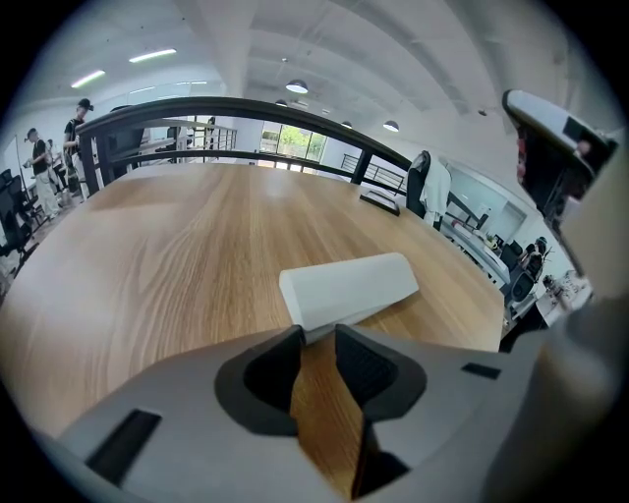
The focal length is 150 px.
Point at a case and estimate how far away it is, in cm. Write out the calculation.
Location: (350, 285)
Endpoints: (337, 263), (362, 319)
Apparent size = √((362 - 337)² + (319 - 263)²) = 61 px
Physical size ≈ 6.0 cm
Depth = focal length · physical size / apparent size = 150 · 6.0 / 61 = 14.8 cm
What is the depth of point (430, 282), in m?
0.215
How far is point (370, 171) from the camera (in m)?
5.459
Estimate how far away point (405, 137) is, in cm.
378.5
